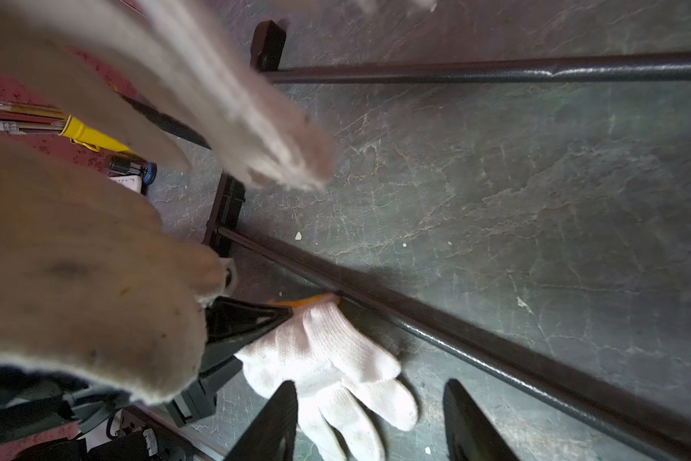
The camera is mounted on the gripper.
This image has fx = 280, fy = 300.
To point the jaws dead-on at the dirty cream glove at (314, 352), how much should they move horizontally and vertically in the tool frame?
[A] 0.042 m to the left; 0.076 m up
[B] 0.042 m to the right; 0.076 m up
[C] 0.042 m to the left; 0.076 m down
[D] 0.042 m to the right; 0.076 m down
C
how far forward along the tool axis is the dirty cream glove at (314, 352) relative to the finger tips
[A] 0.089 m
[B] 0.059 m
A
